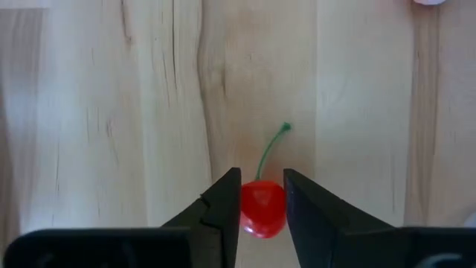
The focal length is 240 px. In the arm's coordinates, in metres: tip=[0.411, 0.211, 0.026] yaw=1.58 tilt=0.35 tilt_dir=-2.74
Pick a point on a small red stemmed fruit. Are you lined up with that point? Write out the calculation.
Small red stemmed fruit: pixel (263, 194)
Spot straight below the gripper: (262, 178)
Error right in the image: about 0.001 m
Error up in the image: about -0.005 m
Image right, in the arm's axes = (cos(yaw), sin(yaw)) = (cos(1.58), sin(1.58)) = (-0.009, 1.000)
Image up, in the arm's axes = (-sin(yaw), cos(yaw)) = (-1.000, -0.009)
Move = error right * image right + error up * image up = 0.001 * (-0.009, 1.000) + (-0.005) * (-1.000, -0.009) = (0.005, 0.001) m
Target = tip + move = (0.411, 0.211) + (0.005, 0.001) = (0.416, 0.212) m
Distance to move = sqrt(0.005^2 + 0.001^2) = 0.005 m
Lined up (within 0.02 m)? 0.005 < 0.02, so yes
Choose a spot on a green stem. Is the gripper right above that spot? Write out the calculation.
Green stem: pixel (286, 127)
Spot straight below the gripper: (262, 178)
Error right in the image: about 0.011 m
Error up in the image: about 0.024 m
Image right, in the arm's axes = (cos(yaw), sin(yaw)) = (cos(1.58), sin(1.58)) = (-0.009, 1.000)
Image up, in the arm's axes = (-sin(yaw), cos(yaw)) = (-1.000, -0.009)
Move = error right * image right + error up * image up = 0.011 * (-0.009, 1.000) + 0.024 * (-1.000, -0.009) = (-0.024, 0.011) m
Target = tip + move = (0.411, 0.211) + (-0.024, 0.011) = (0.387, 0.222) m
Distance to move = sqrt((-0.024)^2 + 0.011^2) = 0.026 m
Lined up (within 0.02 m)? 0.026 >= 0.02, so no
